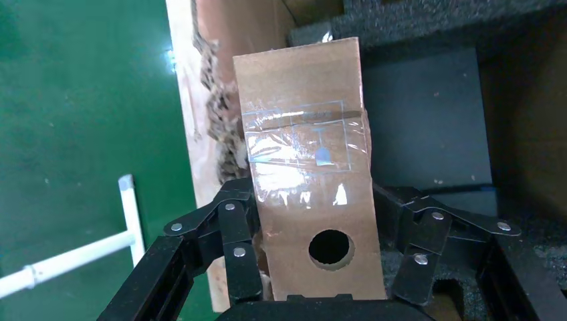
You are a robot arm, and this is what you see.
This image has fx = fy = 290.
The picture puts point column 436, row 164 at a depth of 33.2 centimeters.
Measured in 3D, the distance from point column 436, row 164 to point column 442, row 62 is 11.3 centimeters.
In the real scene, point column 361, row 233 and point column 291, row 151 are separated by 4.9 centimeters, point to point.
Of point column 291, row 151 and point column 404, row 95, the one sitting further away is point column 404, row 95.
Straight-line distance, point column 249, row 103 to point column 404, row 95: 25.1 centimeters.
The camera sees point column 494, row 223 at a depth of 10.7 centimeters.
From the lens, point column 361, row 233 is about 13.4 centimeters away.
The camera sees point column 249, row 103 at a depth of 13.4 centimeters.
